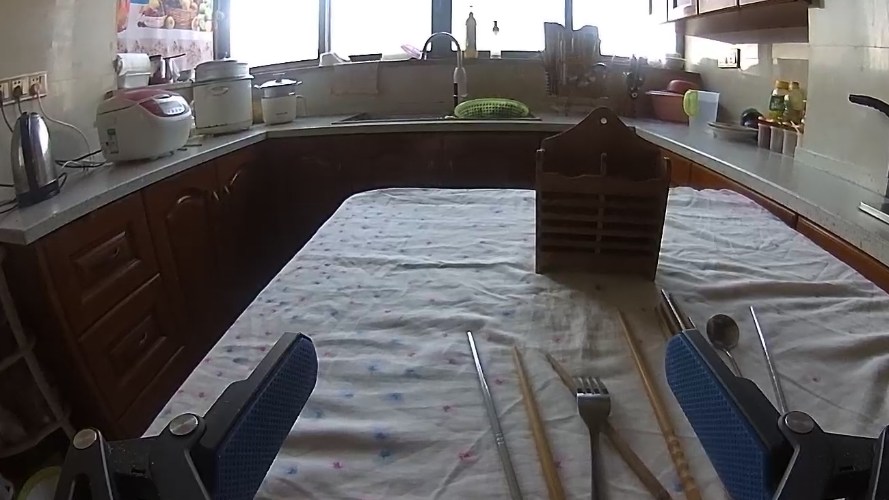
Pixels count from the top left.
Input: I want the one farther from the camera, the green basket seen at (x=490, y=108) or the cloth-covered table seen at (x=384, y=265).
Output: Probably the green basket.
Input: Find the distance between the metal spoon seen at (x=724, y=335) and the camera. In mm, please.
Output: Its depth is about 325 mm.
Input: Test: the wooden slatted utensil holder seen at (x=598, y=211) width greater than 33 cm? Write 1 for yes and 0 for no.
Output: 0
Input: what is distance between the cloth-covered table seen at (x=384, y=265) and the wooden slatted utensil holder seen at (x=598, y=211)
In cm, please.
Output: It comes to 25.4 cm.
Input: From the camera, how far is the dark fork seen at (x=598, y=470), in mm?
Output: 214 mm or so.
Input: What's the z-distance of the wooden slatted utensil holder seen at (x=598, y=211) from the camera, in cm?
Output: Approximately 44.7 cm.
